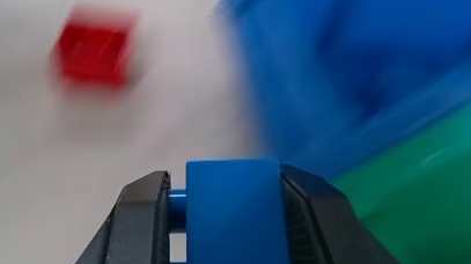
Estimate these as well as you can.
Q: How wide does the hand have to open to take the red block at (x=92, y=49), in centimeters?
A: 3.4 cm
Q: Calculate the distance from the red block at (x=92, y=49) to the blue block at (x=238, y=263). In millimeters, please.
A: 160 mm
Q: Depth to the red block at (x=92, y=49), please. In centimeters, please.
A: 21.5 cm
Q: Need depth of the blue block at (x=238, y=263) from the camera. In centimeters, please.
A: 8.1 cm
